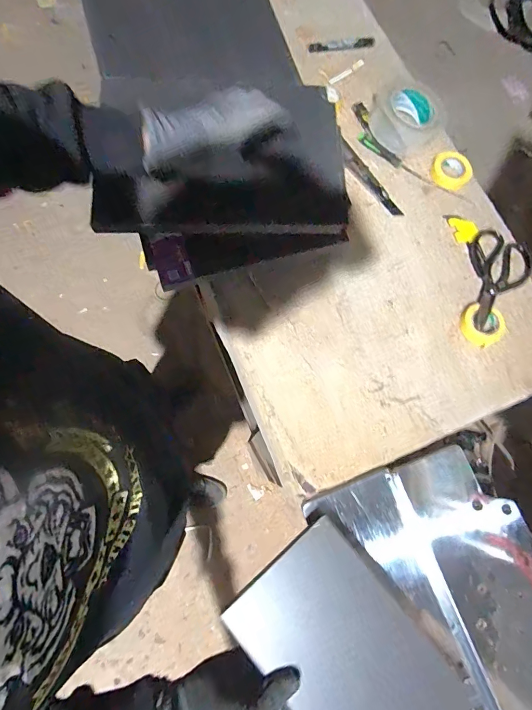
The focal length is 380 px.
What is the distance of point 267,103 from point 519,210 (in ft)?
6.662

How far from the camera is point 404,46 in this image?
77.04 inches

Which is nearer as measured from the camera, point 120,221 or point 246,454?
point 120,221

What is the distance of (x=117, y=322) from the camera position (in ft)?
5.159

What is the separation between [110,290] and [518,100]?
2.119m

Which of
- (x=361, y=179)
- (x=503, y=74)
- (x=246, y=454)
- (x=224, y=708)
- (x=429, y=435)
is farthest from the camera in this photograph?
(x=503, y=74)

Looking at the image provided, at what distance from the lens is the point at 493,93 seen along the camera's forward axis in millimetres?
1901

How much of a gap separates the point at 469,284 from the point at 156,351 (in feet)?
4.031

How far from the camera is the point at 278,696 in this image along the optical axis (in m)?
0.425

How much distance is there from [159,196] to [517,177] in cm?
215.1

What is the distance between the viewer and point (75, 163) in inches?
15.37

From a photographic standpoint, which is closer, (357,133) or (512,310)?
(512,310)

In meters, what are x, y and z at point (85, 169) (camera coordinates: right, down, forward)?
(-0.188, -0.193, 0.400)

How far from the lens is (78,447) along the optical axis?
0.272 meters

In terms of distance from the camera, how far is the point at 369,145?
67.0 cm

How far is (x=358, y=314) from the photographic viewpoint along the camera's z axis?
0.590 m

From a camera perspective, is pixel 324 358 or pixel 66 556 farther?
pixel 324 358

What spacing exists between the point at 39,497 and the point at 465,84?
250.4 cm

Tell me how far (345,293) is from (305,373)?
142 mm

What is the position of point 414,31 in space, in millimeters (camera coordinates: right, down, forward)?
(752, -1642, 1949)

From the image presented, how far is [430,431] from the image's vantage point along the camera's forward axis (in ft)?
1.789

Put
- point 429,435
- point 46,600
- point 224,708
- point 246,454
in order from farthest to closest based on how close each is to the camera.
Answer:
point 246,454, point 429,435, point 224,708, point 46,600

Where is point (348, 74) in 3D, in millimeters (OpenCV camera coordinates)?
(154, -520, 713)
